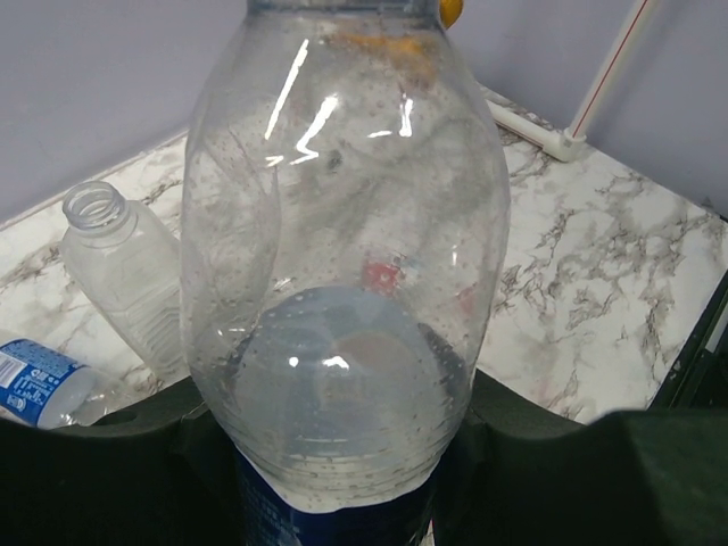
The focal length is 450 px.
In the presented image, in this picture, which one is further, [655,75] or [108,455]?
[655,75]

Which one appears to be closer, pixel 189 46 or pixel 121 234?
pixel 121 234

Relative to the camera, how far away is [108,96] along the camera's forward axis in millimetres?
576

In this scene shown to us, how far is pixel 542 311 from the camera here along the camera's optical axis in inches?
21.51

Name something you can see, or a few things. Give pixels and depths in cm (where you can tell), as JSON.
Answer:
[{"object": "large clear crinkly plastic bottle", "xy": [341, 228]}, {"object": "wider clear label-less bottle", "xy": [120, 279]}, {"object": "lilac wall", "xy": [102, 80], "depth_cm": 55.8}, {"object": "white pipe", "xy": [603, 74], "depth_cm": 57.3}, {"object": "blue label", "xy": [330, 527]}, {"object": "white marbled tabletop", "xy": [592, 262], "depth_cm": 59.3}]

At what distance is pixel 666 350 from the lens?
0.53m

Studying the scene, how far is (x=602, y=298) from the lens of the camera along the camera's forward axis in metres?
0.56

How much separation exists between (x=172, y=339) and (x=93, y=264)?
112mm

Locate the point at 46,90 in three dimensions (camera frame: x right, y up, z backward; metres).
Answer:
(-0.378, 0.221, -0.518)

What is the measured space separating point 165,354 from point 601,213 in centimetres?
60.0

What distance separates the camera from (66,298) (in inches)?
20.06

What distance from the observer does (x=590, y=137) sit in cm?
77.0

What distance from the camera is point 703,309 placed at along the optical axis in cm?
56.3

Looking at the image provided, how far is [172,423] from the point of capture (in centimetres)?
7.1

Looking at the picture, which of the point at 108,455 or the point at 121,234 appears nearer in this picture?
the point at 108,455

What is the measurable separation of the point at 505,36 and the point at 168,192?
2.012ft

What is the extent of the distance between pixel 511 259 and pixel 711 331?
10.10 inches

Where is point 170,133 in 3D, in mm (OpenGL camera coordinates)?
(-301, 221, -674)
